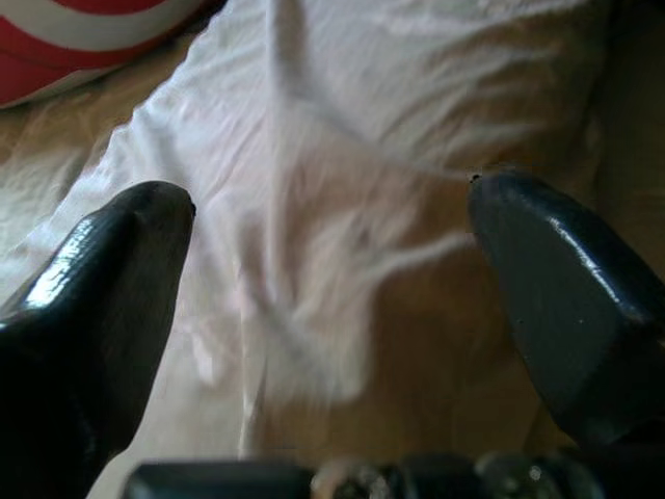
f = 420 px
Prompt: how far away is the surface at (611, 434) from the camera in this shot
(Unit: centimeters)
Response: 6.0 cm.

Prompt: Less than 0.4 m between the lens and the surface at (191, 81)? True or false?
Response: True.

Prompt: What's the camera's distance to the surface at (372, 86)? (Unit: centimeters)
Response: 21.4 cm.

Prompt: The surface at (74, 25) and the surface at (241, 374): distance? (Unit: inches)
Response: 19.6 in.

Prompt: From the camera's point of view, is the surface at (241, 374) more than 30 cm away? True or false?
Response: False.

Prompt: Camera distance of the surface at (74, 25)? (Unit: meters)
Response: 0.458 m.

